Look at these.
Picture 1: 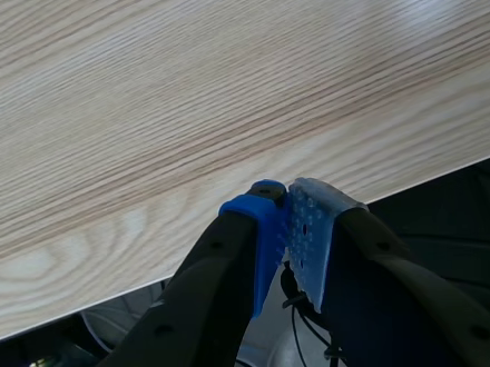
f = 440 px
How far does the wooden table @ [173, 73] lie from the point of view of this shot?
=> 7.9 inches
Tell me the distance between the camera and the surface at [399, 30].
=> 7.0 inches
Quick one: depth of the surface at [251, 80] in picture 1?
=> 7.6 inches
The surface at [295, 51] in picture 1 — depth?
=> 7.4 inches
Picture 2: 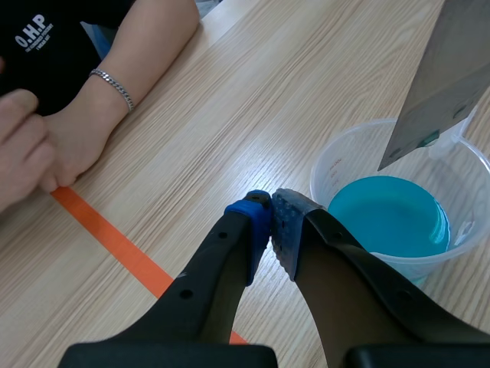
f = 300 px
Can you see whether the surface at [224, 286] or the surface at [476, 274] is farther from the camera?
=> The surface at [476, 274]
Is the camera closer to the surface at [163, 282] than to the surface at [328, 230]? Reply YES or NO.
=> NO
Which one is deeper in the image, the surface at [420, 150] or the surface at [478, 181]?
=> The surface at [420, 150]
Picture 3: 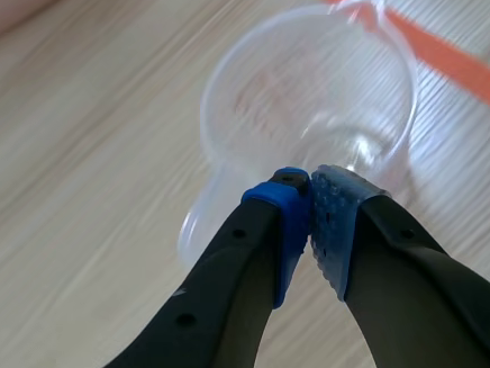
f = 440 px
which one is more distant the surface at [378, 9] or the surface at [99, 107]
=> The surface at [99, 107]
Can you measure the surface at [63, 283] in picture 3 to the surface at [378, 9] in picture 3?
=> 11.0 inches
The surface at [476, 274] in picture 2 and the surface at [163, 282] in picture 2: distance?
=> 9.3 inches
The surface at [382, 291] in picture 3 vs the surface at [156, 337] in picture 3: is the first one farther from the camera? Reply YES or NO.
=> YES
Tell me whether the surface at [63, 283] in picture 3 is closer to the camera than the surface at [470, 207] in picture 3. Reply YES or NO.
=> NO
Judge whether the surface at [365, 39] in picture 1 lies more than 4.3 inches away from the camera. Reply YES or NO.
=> YES
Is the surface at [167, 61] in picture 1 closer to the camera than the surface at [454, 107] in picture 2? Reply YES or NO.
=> NO
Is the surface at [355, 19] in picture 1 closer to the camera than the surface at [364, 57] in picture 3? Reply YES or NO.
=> YES
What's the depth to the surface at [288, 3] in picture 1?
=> 7.5 inches
